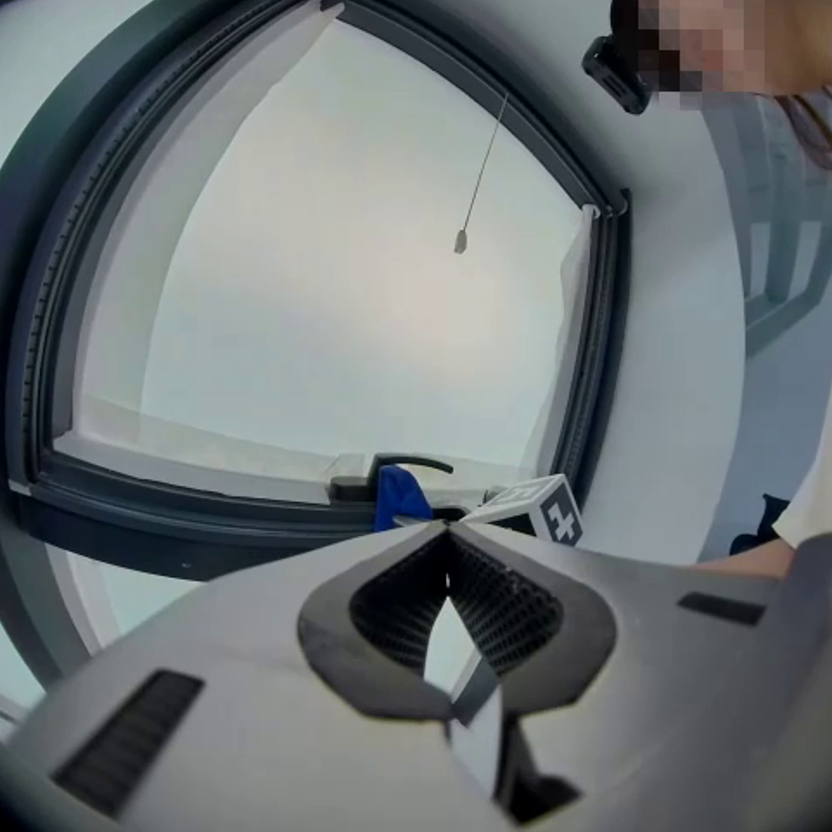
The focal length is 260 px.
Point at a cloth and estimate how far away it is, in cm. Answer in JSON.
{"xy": [398, 492], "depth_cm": 28.7}
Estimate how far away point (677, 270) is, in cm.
43.7
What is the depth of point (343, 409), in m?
0.32
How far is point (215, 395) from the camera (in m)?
0.24
